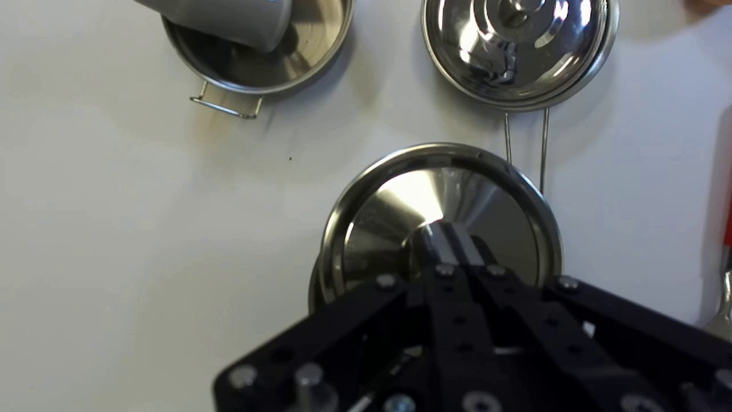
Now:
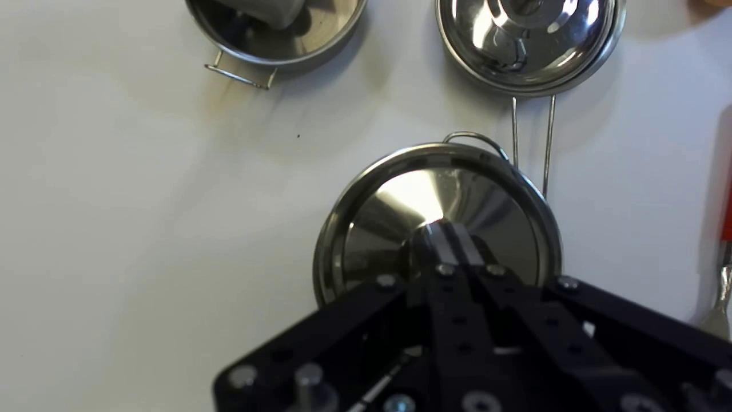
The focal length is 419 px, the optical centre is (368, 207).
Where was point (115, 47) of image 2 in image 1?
[101, 78]
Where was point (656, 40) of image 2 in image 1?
[652, 41]
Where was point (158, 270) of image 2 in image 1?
[159, 299]
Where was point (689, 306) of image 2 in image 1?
[692, 311]
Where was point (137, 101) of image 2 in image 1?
[127, 131]
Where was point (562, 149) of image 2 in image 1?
[558, 159]
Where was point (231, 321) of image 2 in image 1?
[234, 346]
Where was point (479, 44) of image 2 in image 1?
[467, 59]
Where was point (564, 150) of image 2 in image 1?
[560, 160]
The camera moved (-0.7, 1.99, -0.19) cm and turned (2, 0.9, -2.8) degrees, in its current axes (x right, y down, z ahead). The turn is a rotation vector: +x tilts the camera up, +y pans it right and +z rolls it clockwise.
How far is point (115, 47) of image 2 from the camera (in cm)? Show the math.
In image 1: (101, 78)
Lens distortion: small
With the camera's turn undone = (101, 78) rotated by (-2, -0.9, 2.8) degrees = (101, 80)
Disparity in y = 80 - 47 = 33 px
Pixels from centre = 80 - 207 = -127 px
Depth = (focal length * move down - pixels from centre * move ahead) / disparity = (419 * 1.99 - (-127) * (-0.19)) / 33 = (833.81 - 24.13) / 33 = 809.68 / 33 = 24.5 cm
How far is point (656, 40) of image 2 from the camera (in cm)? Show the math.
In image 1: (652, 41)
Lens distortion: small
With the camera's turn undone = (652, 41) rotated by (-2, -0.9, 2.8) degrees = (646, 73)
Disparity in y = 73 - 40 = 33 px
Pixels from centre = 73 - 207 = -134 px
Depth = (focal length * move down - pixels from centre * move ahead) / disparity = (419 * 1.99 - (-134) * (-0.19)) / 33 = (833.81 - 25.46) / 33 = 808.35 / 33 = 24.5 cm
